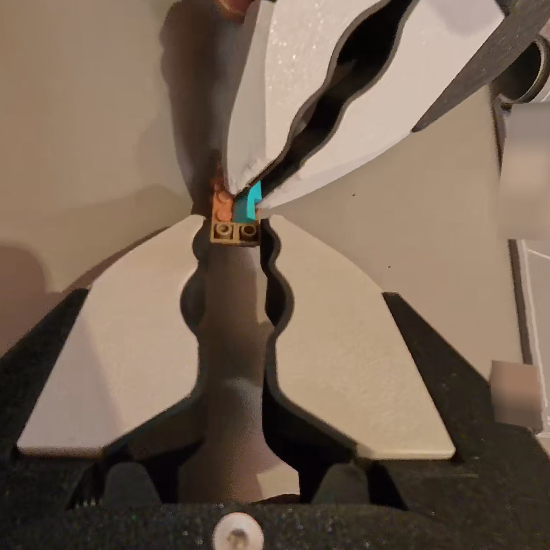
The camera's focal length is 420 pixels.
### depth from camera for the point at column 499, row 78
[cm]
28.5 centimeters

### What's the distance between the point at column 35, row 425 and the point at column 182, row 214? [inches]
4.0 inches

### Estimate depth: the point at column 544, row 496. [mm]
64 millimeters

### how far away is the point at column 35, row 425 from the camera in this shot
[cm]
6.4 centimeters

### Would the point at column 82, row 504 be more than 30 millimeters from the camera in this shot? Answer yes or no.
Yes

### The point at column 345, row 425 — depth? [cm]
7.0 centimeters

